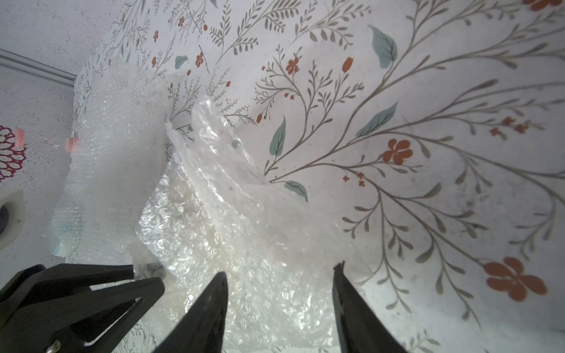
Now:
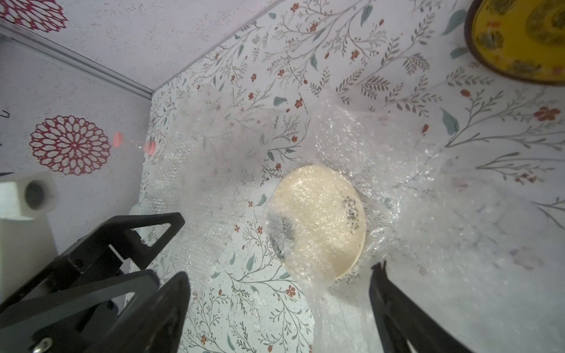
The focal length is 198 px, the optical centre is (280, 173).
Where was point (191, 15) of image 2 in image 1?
out of view
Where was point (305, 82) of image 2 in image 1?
[205, 28]
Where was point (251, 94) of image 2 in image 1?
[154, 59]
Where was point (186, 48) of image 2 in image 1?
[93, 14]
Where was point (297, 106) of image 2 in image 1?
[197, 64]
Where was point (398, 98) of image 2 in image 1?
[312, 24]
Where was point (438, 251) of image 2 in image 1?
[371, 268]
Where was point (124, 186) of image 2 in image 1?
[52, 193]
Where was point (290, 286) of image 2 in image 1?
hidden
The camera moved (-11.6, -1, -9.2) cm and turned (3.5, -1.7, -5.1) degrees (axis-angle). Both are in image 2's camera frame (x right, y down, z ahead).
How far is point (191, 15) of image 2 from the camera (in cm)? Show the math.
In image 1: out of view, so can't triangulate
Depth by eye ≈ 49.4 cm
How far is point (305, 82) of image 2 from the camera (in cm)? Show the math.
In image 1: (205, 28)
Lens distortion: small, but non-square pixels can throw off triangulation
Depth by eye ≈ 35.0 cm
